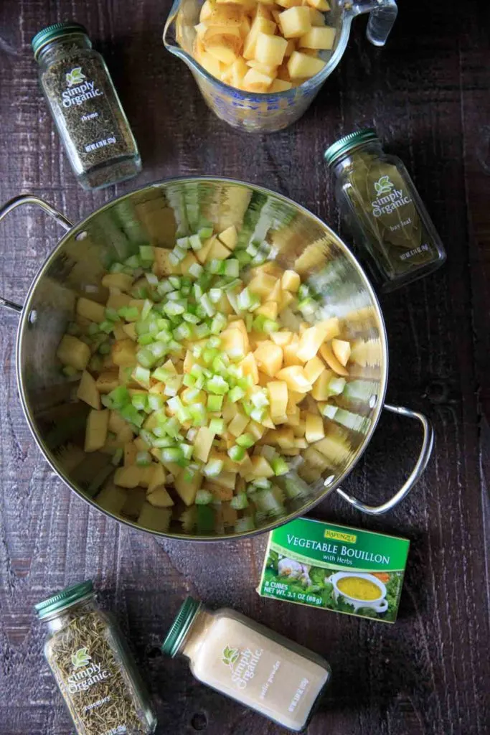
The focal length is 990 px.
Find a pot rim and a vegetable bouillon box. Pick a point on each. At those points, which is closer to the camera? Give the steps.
Pot rim: at (183, 537), depth ~ 61.5 cm
Vegetable bouillon box: at (335, 568), depth ~ 69.0 cm
Compare the depths: 61.5 < 69.0
Answer: pot rim
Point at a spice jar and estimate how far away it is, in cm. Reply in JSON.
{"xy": [248, 663], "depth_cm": 65.8}
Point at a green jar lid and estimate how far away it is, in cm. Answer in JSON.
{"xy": [181, 626], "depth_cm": 65.5}
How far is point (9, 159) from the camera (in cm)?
70.8
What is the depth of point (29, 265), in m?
0.704
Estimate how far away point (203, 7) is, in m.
0.655
